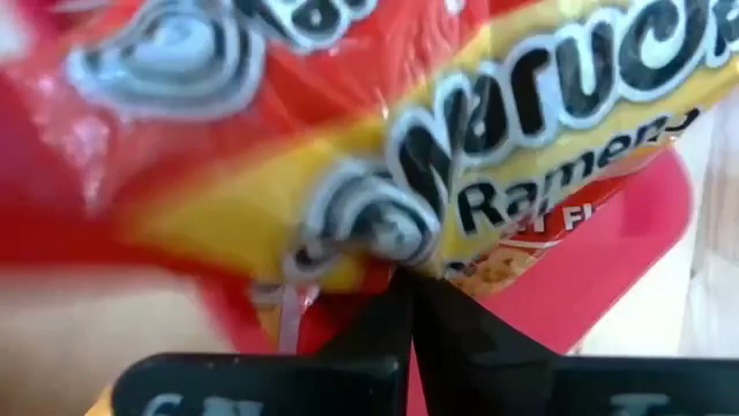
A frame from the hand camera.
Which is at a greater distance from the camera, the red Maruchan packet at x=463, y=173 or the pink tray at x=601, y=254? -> The pink tray, it's more distant.
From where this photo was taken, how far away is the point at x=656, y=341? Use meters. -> The depth is 0.163 meters.
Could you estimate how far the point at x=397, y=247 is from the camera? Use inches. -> 3.1 inches, roughly.
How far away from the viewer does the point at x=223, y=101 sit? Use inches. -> 2.7 inches or so.
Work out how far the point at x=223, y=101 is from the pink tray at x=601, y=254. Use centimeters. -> ~16.9 centimeters
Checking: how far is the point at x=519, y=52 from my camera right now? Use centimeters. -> 7.2 centimeters or so.
